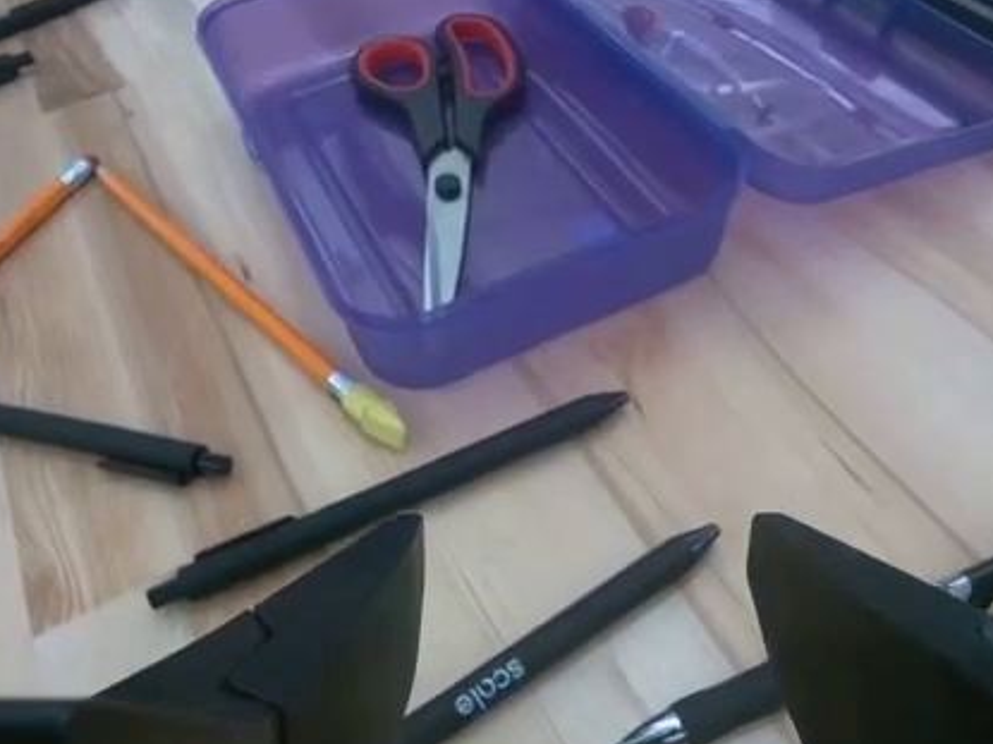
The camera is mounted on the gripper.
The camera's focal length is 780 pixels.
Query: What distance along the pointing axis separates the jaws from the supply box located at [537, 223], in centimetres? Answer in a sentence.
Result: The forward offset of the supply box located at [537, 223] from the gripper's fingertips along the tool axis is 20 cm.
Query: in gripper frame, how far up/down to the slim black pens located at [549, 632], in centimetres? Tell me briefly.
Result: The gripper should go 6 cm down.
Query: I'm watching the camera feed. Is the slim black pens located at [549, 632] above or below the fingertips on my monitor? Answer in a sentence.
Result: The slim black pens located at [549, 632] appears below the fingertips in the picture.
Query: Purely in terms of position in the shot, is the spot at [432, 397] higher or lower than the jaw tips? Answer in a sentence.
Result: The spot at [432, 397] is higher in the shot.
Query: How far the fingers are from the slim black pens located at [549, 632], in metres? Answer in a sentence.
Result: Measured from the fingertips, the slim black pens located at [549, 632] is 0.09 m away.
